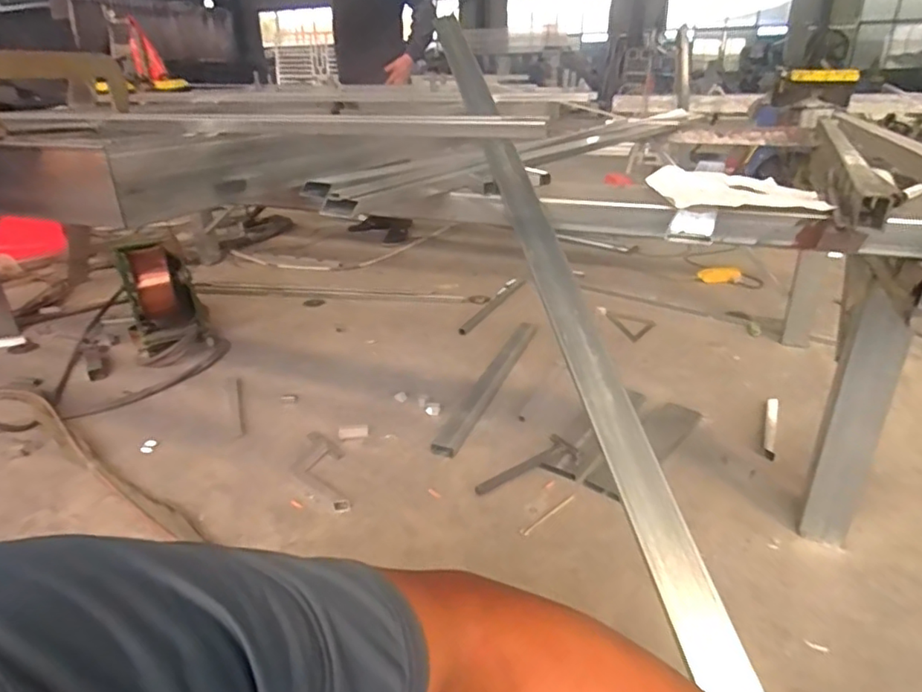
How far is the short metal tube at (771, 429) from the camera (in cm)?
149.5
